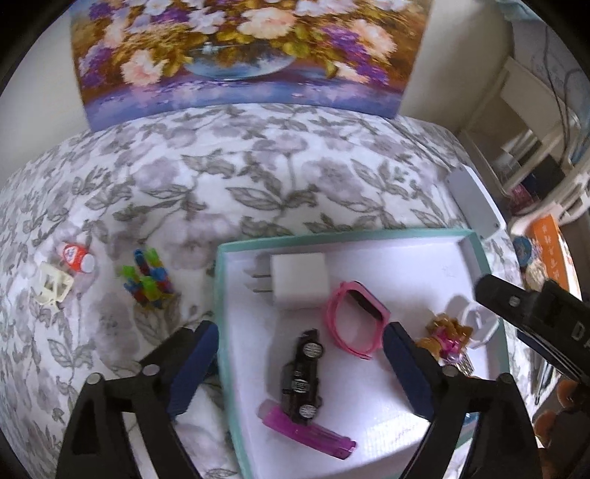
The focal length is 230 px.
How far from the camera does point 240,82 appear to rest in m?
0.285

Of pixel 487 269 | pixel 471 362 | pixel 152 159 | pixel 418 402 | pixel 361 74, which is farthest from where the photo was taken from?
pixel 361 74

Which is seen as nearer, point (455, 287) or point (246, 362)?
point (246, 362)

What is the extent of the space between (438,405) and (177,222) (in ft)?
0.772

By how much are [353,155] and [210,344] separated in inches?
10.50

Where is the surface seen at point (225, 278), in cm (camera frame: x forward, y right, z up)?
(17.7, -5.6, -3.1)

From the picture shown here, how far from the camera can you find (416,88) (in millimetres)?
350

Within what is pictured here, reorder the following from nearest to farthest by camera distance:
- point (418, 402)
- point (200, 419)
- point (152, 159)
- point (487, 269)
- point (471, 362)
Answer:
point (418, 402), point (200, 419), point (471, 362), point (487, 269), point (152, 159)

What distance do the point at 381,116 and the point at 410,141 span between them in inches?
2.78

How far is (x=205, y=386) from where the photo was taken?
5.69 inches

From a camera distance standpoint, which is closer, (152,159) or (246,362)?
(246,362)

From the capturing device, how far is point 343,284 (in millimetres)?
179

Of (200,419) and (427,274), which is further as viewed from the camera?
(427,274)

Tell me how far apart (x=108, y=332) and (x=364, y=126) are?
1.398ft

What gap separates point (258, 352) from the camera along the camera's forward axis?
0.162 metres

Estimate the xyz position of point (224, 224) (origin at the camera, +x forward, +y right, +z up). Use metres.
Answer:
(0.206, -0.066, 0.015)

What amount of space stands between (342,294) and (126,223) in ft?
0.759

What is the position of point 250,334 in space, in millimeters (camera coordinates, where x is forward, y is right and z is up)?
(168, -36, -76)

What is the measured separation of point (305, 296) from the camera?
0.533 feet

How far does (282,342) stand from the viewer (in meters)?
0.168

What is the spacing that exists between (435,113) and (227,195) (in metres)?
0.498

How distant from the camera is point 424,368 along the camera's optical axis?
6.4cm

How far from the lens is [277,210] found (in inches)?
8.86
